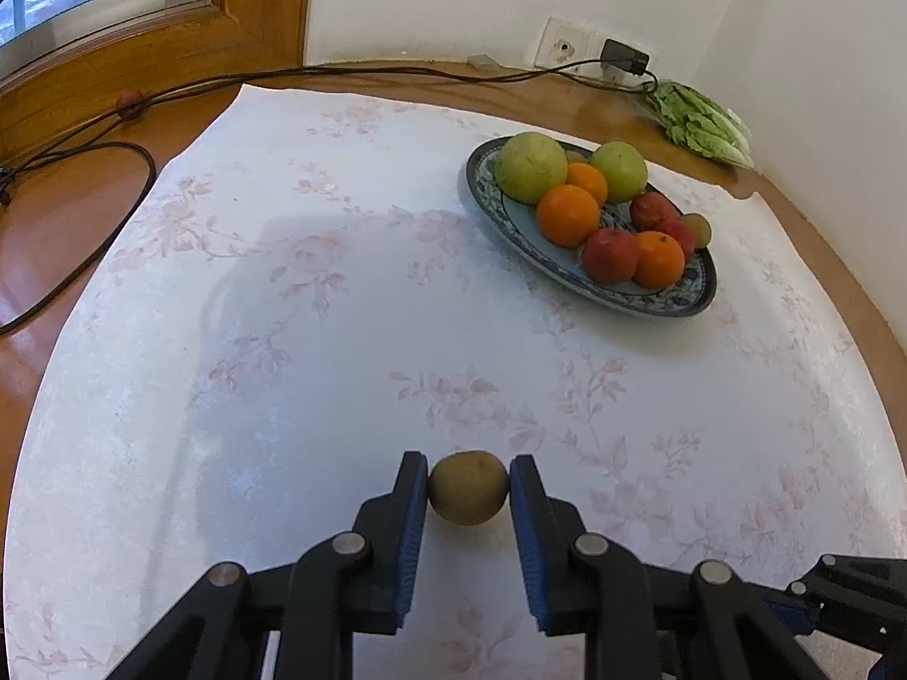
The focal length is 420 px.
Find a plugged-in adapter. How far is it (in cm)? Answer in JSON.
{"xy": [623, 56], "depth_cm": 46.3}
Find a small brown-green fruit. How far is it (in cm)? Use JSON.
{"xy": [468, 487], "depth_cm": 11.1}
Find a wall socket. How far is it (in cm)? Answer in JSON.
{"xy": [566, 45], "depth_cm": 46.7}
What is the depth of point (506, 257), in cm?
21.3
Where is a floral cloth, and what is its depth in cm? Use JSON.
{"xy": [293, 317], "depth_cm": 16.1}
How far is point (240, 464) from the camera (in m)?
0.123
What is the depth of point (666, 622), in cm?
6.2
